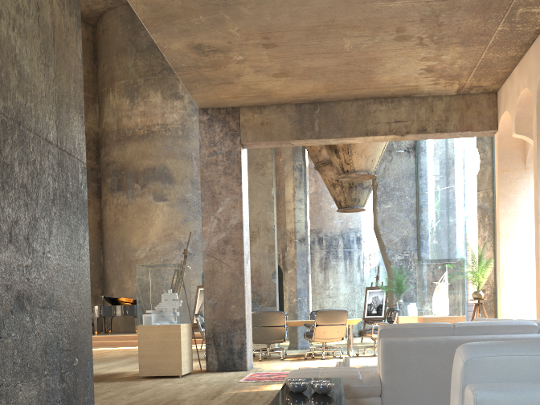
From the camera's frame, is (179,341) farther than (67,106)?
Yes

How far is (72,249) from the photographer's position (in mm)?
3563

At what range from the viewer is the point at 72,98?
3760 mm

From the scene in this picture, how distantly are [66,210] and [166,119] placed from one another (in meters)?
21.7

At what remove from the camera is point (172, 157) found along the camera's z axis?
24703mm

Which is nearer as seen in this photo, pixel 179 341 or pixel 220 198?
pixel 179 341

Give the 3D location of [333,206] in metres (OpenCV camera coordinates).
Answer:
(2.13, 0.14, 23.89)

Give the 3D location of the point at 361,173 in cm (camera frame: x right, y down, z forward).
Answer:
(187, -58, 1482)

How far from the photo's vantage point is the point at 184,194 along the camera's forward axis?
80.6 feet

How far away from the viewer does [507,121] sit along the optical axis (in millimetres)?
10189

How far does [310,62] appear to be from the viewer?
29.5 ft

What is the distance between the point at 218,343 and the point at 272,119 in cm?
335

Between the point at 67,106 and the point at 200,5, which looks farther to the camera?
the point at 200,5

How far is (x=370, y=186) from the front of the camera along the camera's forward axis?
19.6m

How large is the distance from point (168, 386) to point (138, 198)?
55.8 feet

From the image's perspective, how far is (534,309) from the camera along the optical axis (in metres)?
9.90

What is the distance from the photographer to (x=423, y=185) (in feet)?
87.4

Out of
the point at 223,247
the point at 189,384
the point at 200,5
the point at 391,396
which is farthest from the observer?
the point at 223,247

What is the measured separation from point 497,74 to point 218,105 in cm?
384

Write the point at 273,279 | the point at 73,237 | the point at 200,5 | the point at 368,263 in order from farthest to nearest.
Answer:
the point at 368,263, the point at 273,279, the point at 200,5, the point at 73,237

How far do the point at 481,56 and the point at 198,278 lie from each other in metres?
16.7

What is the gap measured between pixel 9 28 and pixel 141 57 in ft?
74.8

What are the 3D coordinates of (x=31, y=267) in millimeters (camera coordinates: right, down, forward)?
(-1031, 282, 3061)
